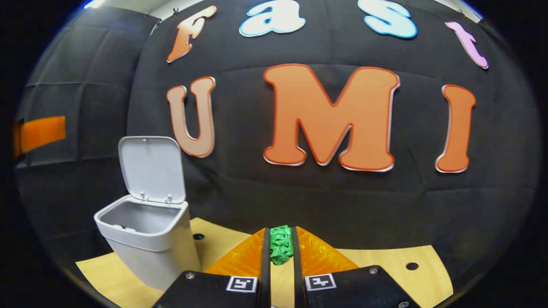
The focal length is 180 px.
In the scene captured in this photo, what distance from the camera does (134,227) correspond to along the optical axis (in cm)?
36.9

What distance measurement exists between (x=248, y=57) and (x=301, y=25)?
0.670 feet

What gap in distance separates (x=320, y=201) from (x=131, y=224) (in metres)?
0.584

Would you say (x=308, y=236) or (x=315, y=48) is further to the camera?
(x=315, y=48)

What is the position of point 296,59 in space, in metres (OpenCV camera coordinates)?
(0.063, -0.296, 0.424)

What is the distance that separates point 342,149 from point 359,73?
232mm

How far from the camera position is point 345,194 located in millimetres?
463

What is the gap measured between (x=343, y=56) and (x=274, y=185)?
46.5cm

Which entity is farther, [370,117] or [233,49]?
[233,49]

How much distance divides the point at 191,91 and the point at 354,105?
53.2 centimetres

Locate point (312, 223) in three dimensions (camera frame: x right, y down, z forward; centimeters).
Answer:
(12.8, 25.9, 53.7)

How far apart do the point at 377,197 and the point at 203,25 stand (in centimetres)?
92.7

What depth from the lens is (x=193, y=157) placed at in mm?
615

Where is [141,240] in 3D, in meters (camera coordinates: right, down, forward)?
(-0.244, 0.181, 0.220)

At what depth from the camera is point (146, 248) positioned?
226 mm

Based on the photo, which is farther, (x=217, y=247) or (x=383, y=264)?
(x=217, y=247)

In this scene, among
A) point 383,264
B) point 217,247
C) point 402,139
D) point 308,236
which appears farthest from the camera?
point 217,247

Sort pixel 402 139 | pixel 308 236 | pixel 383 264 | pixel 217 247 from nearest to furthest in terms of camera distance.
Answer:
pixel 308 236 → pixel 402 139 → pixel 383 264 → pixel 217 247

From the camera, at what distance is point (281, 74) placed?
44.1cm

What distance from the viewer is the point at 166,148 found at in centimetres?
38.0

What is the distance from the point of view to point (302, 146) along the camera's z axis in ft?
1.522

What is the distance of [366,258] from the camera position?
1.559 feet

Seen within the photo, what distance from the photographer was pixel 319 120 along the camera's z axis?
43.1 cm
